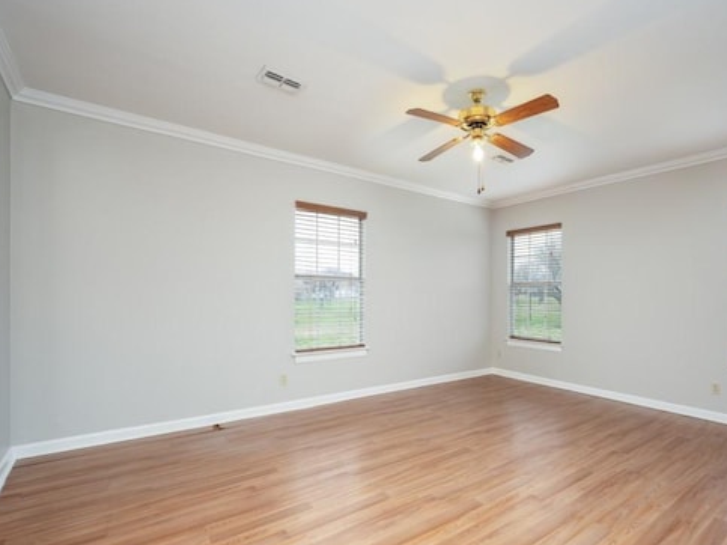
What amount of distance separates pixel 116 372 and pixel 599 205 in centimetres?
545

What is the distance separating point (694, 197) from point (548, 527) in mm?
3842

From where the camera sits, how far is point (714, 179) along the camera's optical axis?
3773 millimetres

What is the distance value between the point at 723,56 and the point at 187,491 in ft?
14.3

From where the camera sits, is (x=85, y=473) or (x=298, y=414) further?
(x=298, y=414)

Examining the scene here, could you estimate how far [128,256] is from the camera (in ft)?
12.2

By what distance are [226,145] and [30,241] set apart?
1.75 m

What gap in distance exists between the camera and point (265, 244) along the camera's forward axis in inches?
171

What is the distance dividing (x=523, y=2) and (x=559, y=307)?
4.11 metres

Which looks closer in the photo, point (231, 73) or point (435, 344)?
point (231, 73)

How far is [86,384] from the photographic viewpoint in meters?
3.51

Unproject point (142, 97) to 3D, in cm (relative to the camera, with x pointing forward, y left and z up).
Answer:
(342, 168, 135)

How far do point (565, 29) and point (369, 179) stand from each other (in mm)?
3051

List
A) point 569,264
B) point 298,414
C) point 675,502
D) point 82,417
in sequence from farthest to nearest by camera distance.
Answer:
1. point 569,264
2. point 298,414
3. point 82,417
4. point 675,502

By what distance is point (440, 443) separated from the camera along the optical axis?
3.32 metres

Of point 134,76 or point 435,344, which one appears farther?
point 435,344

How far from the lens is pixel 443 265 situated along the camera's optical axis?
571 centimetres

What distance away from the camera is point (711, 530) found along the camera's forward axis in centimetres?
190

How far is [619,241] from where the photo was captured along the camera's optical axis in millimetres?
4550

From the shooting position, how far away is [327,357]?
464 centimetres

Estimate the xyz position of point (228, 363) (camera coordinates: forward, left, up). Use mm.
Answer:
(4083, 1298, -910)

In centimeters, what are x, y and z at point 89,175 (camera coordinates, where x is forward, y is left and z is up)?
(364, 221, 78)

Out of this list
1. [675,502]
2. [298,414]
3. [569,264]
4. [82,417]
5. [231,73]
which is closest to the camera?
[675,502]
